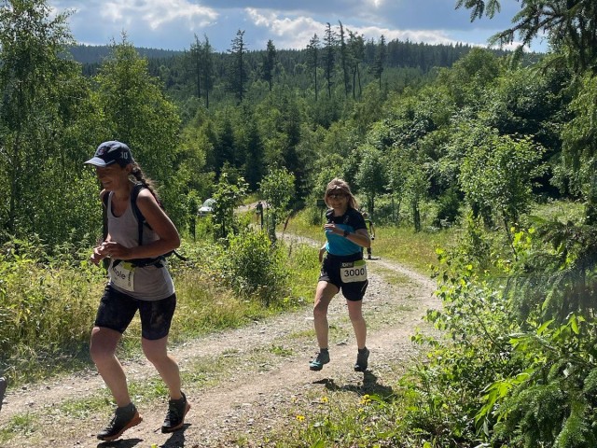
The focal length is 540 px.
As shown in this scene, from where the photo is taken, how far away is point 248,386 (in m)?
5.04

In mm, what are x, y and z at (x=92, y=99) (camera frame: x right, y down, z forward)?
(-7951, -4814, 20938)

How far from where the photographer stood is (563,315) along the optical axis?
279 centimetres

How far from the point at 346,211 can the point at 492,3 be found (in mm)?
3058

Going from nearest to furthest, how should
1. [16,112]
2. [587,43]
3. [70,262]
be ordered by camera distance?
1. [587,43]
2. [70,262]
3. [16,112]

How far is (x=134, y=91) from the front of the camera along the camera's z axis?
25.3m

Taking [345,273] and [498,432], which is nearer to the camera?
[498,432]

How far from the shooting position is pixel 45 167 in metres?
17.3

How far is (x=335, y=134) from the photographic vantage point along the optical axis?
5938cm

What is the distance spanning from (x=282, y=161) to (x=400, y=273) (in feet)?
158

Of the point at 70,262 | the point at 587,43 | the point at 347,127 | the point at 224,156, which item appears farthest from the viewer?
the point at 224,156

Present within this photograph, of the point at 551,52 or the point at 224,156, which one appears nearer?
the point at 551,52

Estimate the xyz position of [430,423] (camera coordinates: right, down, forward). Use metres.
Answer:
(0.91, 1.37, 3.74)

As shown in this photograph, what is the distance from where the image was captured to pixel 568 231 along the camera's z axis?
271cm

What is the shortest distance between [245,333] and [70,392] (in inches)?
113

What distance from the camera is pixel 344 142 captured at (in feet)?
181

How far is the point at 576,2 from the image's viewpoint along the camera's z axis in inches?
197

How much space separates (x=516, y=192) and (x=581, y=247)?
1139 cm

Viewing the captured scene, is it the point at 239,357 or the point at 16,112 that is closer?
the point at 239,357

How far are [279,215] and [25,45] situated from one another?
32.0ft

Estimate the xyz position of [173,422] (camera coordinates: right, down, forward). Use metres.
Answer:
(-0.89, 1.41, 3.85)

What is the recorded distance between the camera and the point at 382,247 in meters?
21.2

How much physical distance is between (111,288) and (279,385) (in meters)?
2.01
